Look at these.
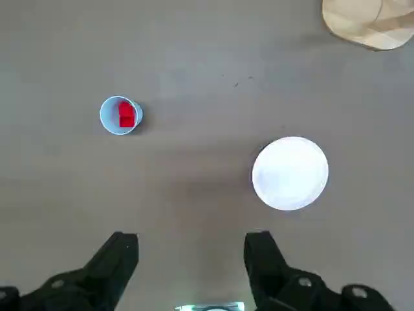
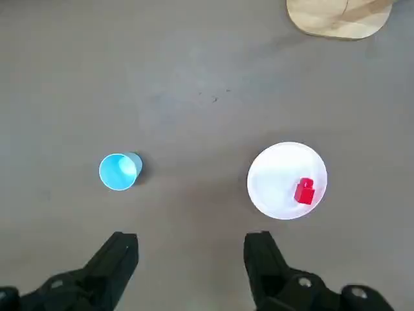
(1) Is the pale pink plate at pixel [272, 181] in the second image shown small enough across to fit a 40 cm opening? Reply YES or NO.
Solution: YES
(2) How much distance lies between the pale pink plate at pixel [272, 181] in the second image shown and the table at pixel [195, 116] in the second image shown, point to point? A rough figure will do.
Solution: approx. 23 cm
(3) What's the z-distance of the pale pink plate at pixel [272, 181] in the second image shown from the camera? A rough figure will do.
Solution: approx. 58 cm
